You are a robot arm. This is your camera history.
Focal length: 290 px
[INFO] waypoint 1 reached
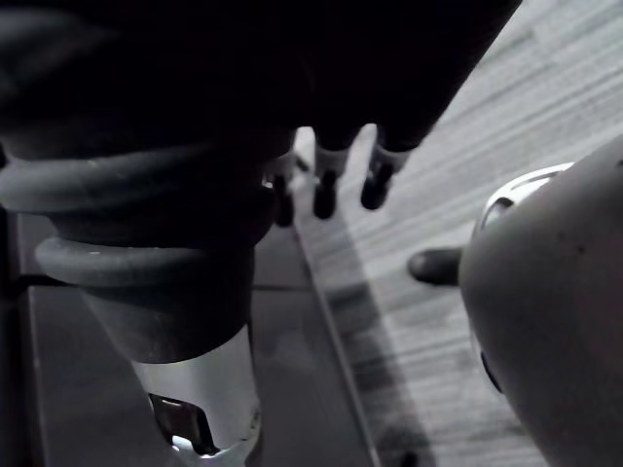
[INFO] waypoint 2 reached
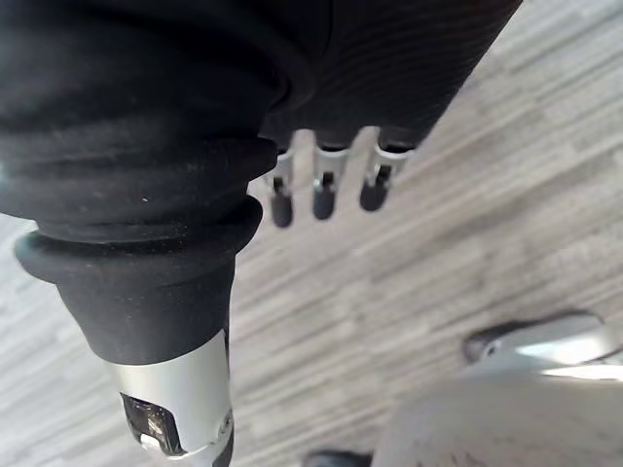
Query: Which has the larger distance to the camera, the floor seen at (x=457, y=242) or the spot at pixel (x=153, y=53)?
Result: The floor seen at (x=457, y=242).
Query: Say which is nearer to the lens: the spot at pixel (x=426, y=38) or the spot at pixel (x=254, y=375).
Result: The spot at pixel (x=426, y=38).
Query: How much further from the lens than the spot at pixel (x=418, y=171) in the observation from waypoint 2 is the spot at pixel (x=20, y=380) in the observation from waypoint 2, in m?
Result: 0.217 metres.
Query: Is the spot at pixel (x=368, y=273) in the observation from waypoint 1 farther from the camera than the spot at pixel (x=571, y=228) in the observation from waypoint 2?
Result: Yes.
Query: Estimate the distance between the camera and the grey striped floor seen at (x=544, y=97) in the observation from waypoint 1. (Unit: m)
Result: 0.475 metres.
